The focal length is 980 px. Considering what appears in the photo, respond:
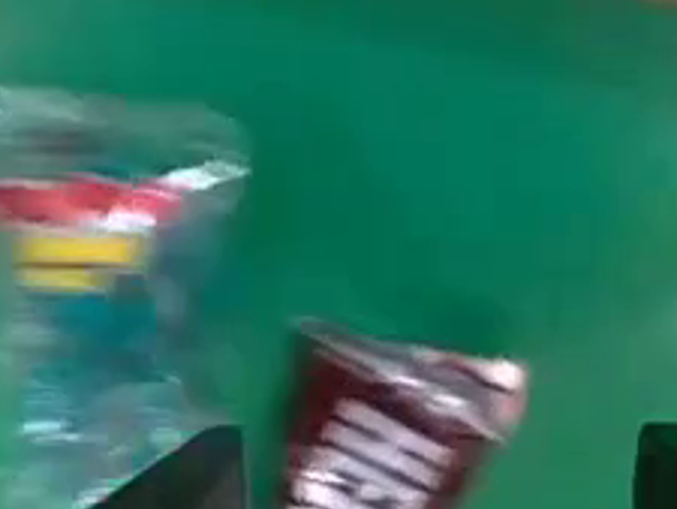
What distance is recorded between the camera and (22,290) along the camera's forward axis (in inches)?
4.65

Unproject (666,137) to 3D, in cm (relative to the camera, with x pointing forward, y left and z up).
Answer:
(11.5, -3.9, 1.4)

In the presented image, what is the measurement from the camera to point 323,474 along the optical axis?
0.398 ft

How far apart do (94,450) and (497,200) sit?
60mm

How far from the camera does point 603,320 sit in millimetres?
122

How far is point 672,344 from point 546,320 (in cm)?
1.7

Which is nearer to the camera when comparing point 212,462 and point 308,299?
point 212,462

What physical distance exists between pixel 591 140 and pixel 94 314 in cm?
6.3

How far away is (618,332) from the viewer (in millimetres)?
122

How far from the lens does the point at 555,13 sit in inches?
4.30

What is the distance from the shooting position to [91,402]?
0.123 m

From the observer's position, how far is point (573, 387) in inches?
4.90

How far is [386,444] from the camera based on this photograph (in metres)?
0.119

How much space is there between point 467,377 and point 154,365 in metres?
0.039

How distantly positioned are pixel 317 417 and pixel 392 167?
0.105ft

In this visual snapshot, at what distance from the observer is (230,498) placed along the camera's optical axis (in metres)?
0.090

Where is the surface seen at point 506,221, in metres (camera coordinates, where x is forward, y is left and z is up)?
(0.118, -0.020, 0.004)

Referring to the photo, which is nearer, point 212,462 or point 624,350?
point 212,462

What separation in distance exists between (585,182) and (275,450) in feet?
0.168

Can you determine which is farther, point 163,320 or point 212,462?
point 163,320

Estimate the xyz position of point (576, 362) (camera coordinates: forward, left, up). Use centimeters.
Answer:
(12.3, -3.0, -1.4)
